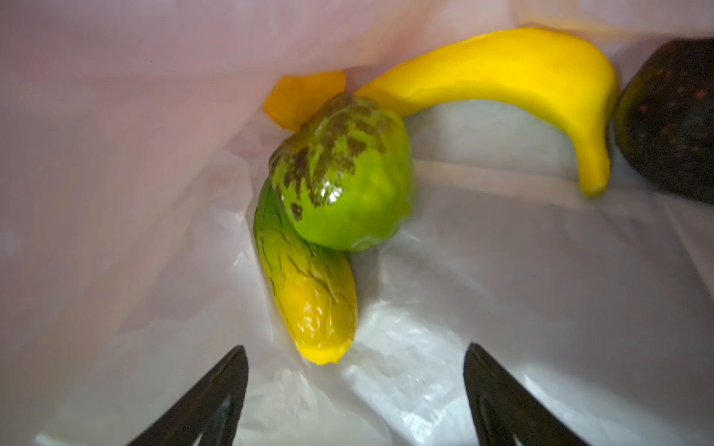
distance from camera to point (300, 371) - 185 mm
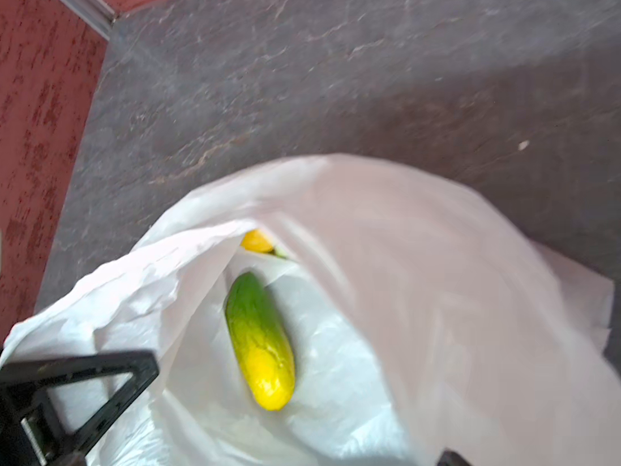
distance from camera to point (127, 169) - 560 mm
